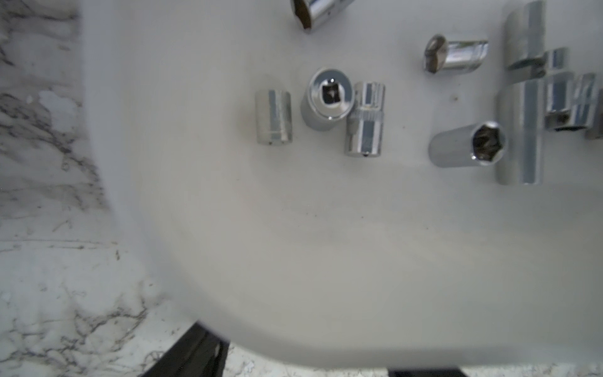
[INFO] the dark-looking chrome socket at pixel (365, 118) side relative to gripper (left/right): right
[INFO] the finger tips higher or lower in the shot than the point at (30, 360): higher
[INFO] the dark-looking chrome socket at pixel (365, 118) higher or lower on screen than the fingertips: higher
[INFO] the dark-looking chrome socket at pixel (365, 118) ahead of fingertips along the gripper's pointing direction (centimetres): 3.4
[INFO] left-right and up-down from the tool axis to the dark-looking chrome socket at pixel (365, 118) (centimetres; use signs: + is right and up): (2.7, 7.3)
